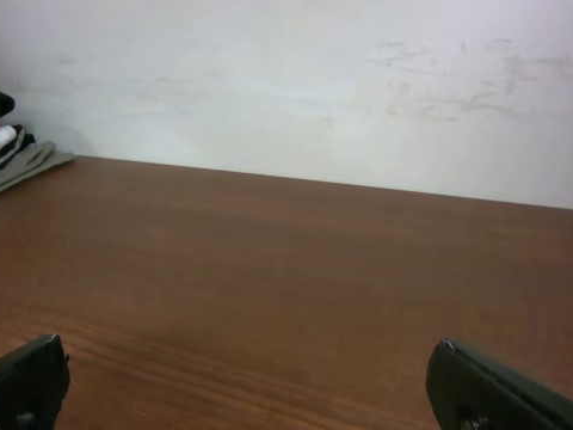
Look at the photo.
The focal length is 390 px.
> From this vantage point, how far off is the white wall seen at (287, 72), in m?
0.569
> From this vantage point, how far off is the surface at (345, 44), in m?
0.539
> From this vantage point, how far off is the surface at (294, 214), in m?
0.532
